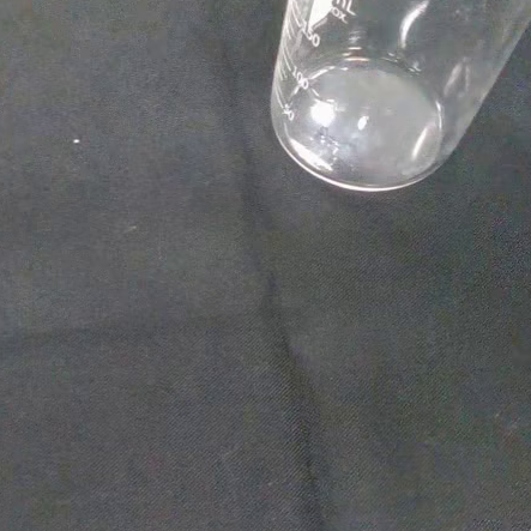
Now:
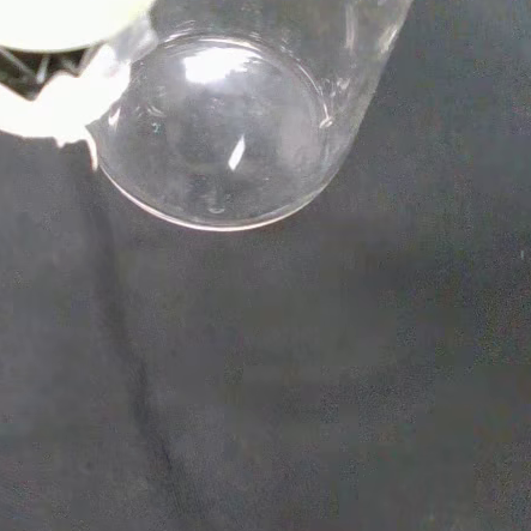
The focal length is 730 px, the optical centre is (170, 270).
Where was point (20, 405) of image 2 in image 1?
[174, 297]
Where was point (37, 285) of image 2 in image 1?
[190, 203]
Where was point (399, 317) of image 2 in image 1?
[498, 252]
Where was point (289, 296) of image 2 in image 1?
[401, 227]
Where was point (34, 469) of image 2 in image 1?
[183, 346]
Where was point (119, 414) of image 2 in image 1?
[250, 311]
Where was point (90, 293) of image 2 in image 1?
[232, 212]
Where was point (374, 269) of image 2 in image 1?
[481, 209]
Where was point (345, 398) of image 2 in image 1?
[441, 316]
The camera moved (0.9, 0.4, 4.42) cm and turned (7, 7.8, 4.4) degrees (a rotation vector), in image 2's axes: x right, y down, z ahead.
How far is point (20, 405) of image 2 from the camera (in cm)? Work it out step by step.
Same point in image 1: (174, 297)
Lens distortion: small
Corrected for the turn = (174, 297) rotated by (-7, -7.8, -4.4) degrees = (79, 391)
Parallax in x = 79 - 20 = 59 px
Pixels from centre = 79 - 170 = -91 px
Depth = (focal length · move right - pixels from centre · move ahead) / parallax = (730 · 0.9 - (-91) · 4.42) / 59 = (657 - (-402.22)) / 59 = 1059.22 / 59 = 18.0 cm
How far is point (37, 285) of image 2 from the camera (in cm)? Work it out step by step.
Same point in image 1: (190, 203)
Lens distortion: small
Corrected for the turn = (190, 203) rotated by (-7, -7.8, -4.4) degrees = (89, 295)
Parallax in x = 89 - 37 = 52 px
Pixels from centre = 89 - 170 = -81 px
Depth = (focal length · move right - pixels from centre · move ahead) / parallax = (730 · 0.9 - (-81) · 4.42) / 52 = (657 - (-358.02)) / 52 = 1015.02 / 52 = 19.5 cm
